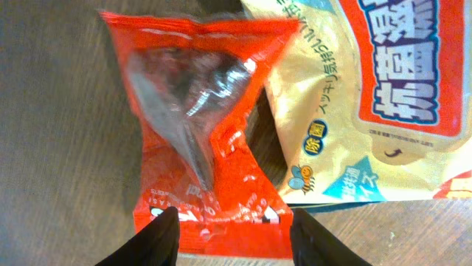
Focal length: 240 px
Give the horizontal offset in the image from the fingertips to the red snack bag located at 192,63. Give it in centimeters.
Left 2.3 cm.
In the wrist camera, up or down from the end effector centerline, how far is the red snack bag located at 192,63? Give it in centimeters.
Up 5.1 cm.
How much farther forward along the gripper's pointing direction is the red snack bag located at 192,63 than the fingertips? Give it in centimeters.
6.2 cm.
